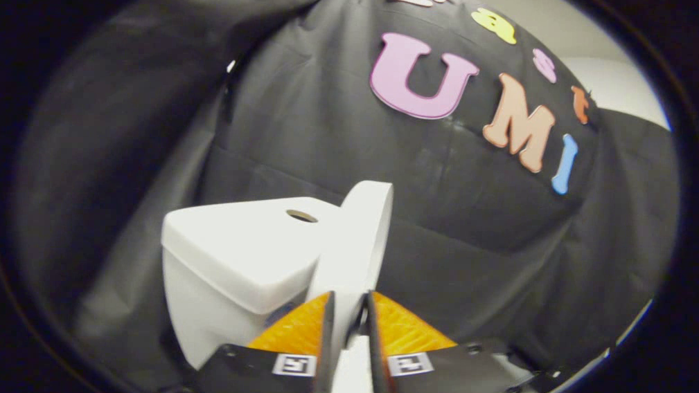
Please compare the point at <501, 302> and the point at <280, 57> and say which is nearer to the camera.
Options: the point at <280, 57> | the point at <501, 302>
the point at <280, 57>
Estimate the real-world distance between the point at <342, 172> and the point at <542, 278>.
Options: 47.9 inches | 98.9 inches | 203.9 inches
47.9 inches
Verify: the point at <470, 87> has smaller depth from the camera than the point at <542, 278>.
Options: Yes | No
Yes
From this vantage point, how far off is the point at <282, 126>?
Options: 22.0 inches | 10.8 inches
22.0 inches
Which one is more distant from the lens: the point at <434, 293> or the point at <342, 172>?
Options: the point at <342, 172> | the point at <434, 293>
the point at <434, 293>
